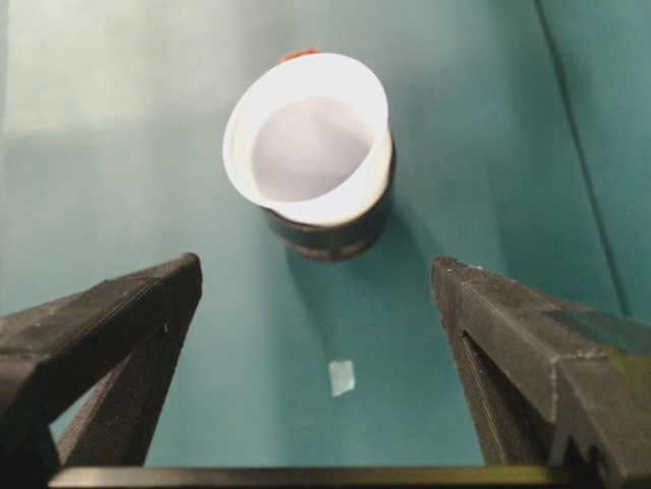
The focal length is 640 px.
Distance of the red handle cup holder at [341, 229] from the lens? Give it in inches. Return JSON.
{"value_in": 12}

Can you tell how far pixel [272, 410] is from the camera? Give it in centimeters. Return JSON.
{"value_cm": 33}

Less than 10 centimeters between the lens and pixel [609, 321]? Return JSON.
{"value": true}

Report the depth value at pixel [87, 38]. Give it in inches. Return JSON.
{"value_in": 16}

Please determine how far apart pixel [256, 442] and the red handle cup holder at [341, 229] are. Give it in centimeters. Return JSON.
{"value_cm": 12}

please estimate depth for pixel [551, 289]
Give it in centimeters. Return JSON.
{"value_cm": 34}

